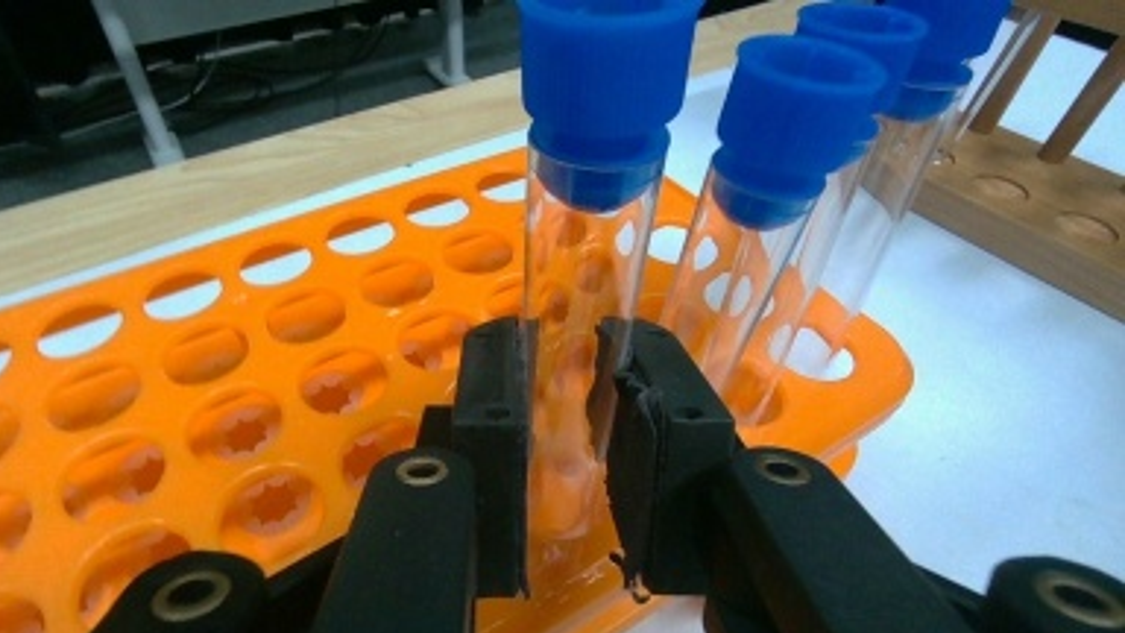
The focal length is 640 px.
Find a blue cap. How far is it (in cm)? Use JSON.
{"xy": [804, 89], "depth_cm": 6.8}
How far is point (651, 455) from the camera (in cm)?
7.4
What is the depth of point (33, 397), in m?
0.128
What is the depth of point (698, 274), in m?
0.093
